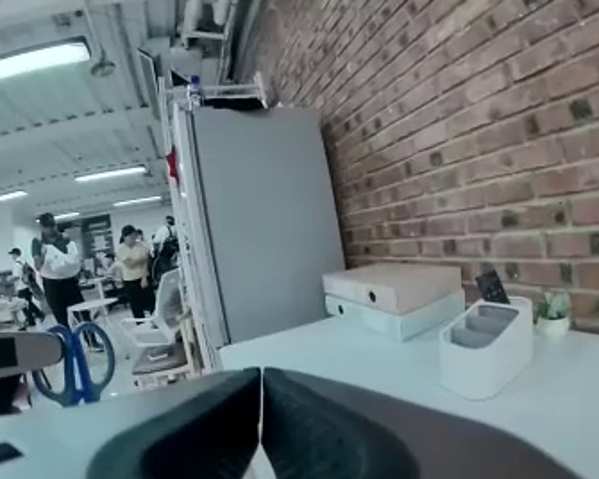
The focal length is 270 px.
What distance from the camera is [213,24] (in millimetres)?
1606

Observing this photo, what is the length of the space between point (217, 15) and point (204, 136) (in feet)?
4.34

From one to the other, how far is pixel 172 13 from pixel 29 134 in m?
2.62

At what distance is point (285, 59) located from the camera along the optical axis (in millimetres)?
1328

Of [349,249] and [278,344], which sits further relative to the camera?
[349,249]

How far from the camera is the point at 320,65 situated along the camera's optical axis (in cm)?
105.0

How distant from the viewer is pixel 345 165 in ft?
3.48

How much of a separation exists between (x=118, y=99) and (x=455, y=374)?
3727 mm

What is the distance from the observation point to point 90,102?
242.4 cm

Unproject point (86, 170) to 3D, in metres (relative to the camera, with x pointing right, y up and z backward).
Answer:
(-2.826, 0.940, -2.898)

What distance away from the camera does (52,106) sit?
7.245 feet

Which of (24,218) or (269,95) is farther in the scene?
(24,218)

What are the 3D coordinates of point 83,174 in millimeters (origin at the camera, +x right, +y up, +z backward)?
(-2832, 878, -2839)

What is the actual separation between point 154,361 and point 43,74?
2.95m

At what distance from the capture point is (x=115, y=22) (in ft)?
4.88

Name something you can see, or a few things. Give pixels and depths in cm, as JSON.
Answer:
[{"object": "container", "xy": [485, 344], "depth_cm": 34.5}]

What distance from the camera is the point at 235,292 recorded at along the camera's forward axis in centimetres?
87.2

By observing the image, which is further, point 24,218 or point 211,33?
point 24,218
